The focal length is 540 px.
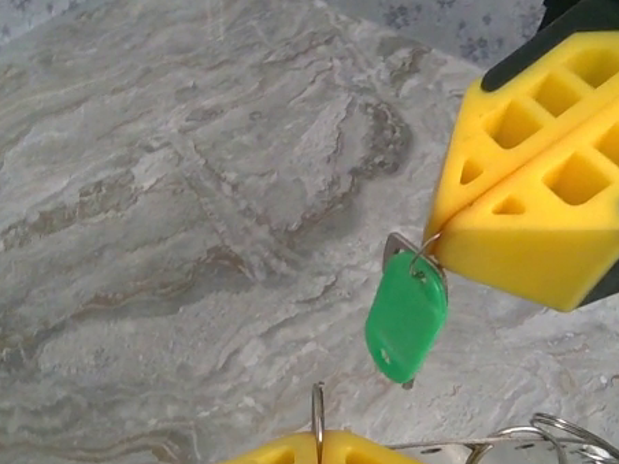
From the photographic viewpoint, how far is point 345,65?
61.7 centimetres

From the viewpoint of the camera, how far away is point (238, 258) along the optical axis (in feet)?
1.443

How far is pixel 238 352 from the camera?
15.26 inches

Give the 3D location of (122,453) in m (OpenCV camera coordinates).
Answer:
(-0.120, 0.143, 0.336)

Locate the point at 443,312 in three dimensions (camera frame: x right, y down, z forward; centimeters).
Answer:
(3.2, 1.9, 12.7)

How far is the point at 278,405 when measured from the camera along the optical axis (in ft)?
1.199

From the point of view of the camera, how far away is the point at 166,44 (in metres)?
0.613

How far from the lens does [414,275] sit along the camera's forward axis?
13.0 centimetres

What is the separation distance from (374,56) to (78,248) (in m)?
0.394

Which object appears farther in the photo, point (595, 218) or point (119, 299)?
point (119, 299)

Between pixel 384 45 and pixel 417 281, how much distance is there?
572mm

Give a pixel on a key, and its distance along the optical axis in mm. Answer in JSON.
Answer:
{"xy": [403, 325], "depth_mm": 137}

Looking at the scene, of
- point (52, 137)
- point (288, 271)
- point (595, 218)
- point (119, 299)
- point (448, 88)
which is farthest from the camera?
point (448, 88)

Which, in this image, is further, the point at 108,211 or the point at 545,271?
the point at 108,211

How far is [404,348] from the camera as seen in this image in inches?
5.44

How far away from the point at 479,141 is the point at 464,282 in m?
0.342

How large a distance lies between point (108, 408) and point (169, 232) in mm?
153

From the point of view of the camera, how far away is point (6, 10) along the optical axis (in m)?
0.599
